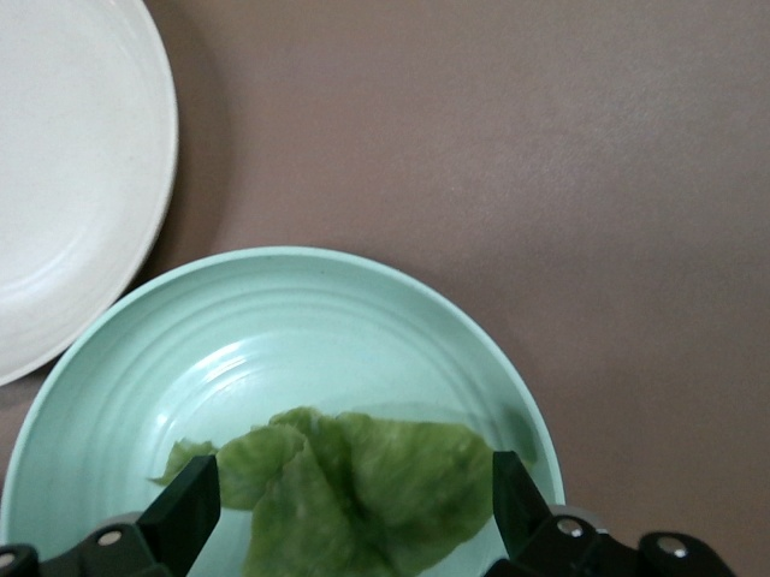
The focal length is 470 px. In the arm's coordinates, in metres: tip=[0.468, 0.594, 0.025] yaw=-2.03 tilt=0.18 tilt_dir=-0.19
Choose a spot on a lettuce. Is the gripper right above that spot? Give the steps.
Lettuce: at (360, 480)
Spot straight below the gripper: (357, 459)
Gap right in the image ≈ 0.001 m
Gap up in the image ≈ -0.007 m
Image right, in the arm's axes = (cos(yaw), sin(yaw)) = (cos(-2.03), sin(-2.03)) = (-0.443, -0.896)
Image up, in the arm's axes = (-sin(yaw), cos(yaw)) = (0.896, -0.443)
Move = gap right × image right + gap up × image up = 0.001 × (-0.443, -0.896) + (-0.007) × (0.896, -0.443) = (-0.007, 0.002) m
Target = tip + move = (0.468, 0.594) + (-0.007, 0.002) = (0.461, 0.596) m
Length of the move = √((-0.007)² + 0.002²) = 0.007 m
Lined up (within 0.02 m)? 0.007 < 0.02, so yes
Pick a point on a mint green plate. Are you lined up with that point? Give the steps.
Mint green plate: at (277, 348)
Spot straight below the gripper: (357, 459)
Gap right in the image ≈ -0.032 m
Gap up in the image ≈ 0.039 m
Image right, in the arm's axes = (cos(yaw), sin(yaw)) = (cos(-2.03), sin(-2.03)) = (-0.443, -0.896)
Image up, in the arm's axes = (-sin(yaw), cos(yaw)) = (0.896, -0.443)
Move = gap right × image right + gap up × image up = -0.032 × (-0.443, -0.896) + 0.039 × (0.896, -0.443) = (0.049, 0.011) m
Target = tip + move = (0.468, 0.594) + (0.049, 0.011) = (0.517, 0.605) m
Length of the move = √(0.049² + 0.011²) = 0.050 m
Lined up (within 0.02 m)? 0.050 ≥ 0.02, so no
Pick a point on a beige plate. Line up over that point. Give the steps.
Beige plate: at (71, 179)
Spot straight below the gripper: (357, 459)
Gap right in the image ≈ -0.117 m
Gap up in the image ≈ 0.107 m
Image right, in the arm's axes = (cos(yaw), sin(yaw)) = (cos(-2.03), sin(-2.03)) = (-0.443, -0.896)
Image up, in the arm's axes = (-sin(yaw), cos(yaw)) = (0.896, -0.443)
Move = gap right × image right + gap up × image up = -0.117 × (-0.443, -0.896) + 0.107 × (0.896, -0.443) = (0.148, 0.057) m
Target = tip + move = (0.468, 0.594) + (0.148, 0.057) = (0.616, 0.651) m
Length of the move = √(0.148² + 0.057²) = 0.159 m
Lined up before moving (within 0.02 m)? 0.159 ≥ 0.02, so no
